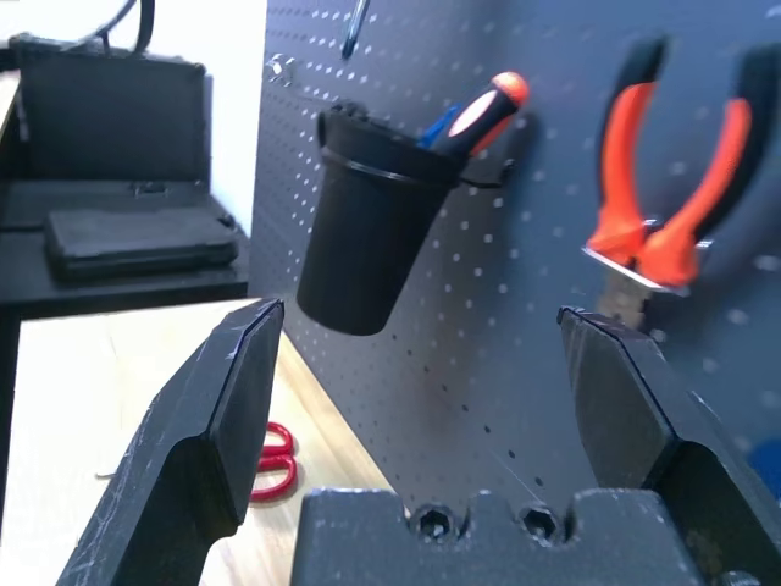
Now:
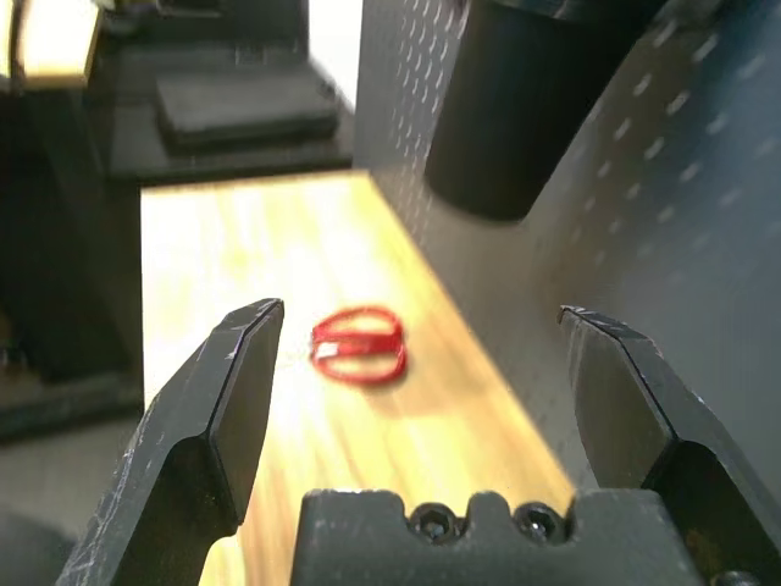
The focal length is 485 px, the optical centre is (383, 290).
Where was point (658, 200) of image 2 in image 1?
[487, 310]
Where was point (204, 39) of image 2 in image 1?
[103, 173]
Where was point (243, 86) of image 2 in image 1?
[141, 216]
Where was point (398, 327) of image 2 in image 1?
[289, 439]
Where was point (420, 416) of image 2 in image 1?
hidden
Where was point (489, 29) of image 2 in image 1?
[338, 186]
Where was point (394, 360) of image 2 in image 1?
[285, 472]
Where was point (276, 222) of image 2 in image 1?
[168, 344]
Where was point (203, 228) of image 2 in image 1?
[89, 352]
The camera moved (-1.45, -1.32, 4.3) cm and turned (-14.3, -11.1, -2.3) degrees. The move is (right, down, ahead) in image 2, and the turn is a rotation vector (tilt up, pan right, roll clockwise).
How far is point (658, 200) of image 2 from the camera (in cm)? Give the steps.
Same point in image 1: (487, 310)
Lens distortion: small
Without the rotation = (487, 310) rotated by (14.3, 11.1, 2.3) degrees = (596, 191)
Shift in x = 596 − 658 = -62 px
Pixels from centre = 596 − 383 = 213 px
Depth = (focal length × move right − pixels from centre × move ahead) ÷ shift = (485 × (-1.45) − 213 × 4.3) ÷ (-62) = (-703.25 − 915.9) ÷ (-62) = -1619.15 ÷ (-62) = 26.1 cm
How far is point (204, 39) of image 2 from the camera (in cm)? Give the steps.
Same point in image 1: (103, 173)
Lens distortion: small
Without the rotation = (103, 173) rotated by (14.3, 11.1, 2.3) degrees = (205, 41)
Shift in y = 41 − 39 = 2 px, too small to triangulate
Depth ≈ 131.1 cm
